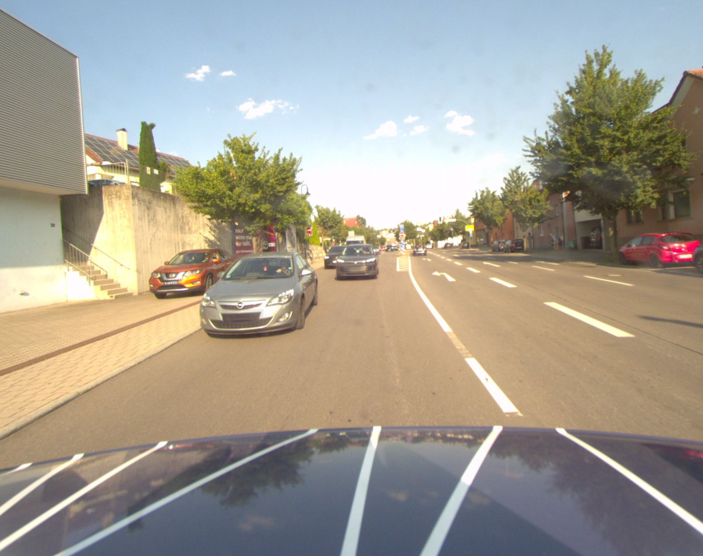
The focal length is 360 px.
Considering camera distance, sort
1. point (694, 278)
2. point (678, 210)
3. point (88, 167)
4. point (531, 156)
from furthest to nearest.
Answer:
point (531, 156)
point (678, 210)
point (88, 167)
point (694, 278)

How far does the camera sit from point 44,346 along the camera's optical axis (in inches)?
289

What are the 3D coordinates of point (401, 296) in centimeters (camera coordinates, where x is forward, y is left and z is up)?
(1138, -166, -56)

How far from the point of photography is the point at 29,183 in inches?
463

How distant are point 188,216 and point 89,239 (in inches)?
174

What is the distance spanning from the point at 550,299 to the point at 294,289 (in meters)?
6.83

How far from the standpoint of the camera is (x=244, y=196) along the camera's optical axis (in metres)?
15.9

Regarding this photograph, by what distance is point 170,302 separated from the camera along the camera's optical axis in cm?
1274

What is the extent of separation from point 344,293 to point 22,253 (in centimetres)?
1071

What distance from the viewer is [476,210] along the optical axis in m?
47.7

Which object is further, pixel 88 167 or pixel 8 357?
pixel 88 167

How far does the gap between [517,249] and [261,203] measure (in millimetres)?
30119

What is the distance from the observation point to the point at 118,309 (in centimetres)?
1189

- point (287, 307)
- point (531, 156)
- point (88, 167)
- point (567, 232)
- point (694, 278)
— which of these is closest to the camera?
point (287, 307)

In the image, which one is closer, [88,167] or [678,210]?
[88,167]

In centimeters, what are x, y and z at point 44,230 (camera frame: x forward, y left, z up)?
(1336, 1073, 175)

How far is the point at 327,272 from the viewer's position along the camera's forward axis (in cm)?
2286

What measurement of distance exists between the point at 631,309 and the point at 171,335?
380 inches

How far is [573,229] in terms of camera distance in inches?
1254

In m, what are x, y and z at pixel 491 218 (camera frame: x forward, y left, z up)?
(46.51, -19.09, 8.08)

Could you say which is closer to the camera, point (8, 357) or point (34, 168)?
point (8, 357)

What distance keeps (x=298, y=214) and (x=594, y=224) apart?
82.4 feet

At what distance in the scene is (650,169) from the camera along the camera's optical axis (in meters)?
15.6
